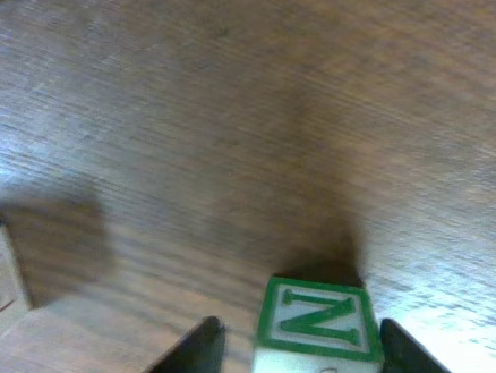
Right now, the Z-marked block located at (317, 355) is 0.017 metres from the gripper tips.
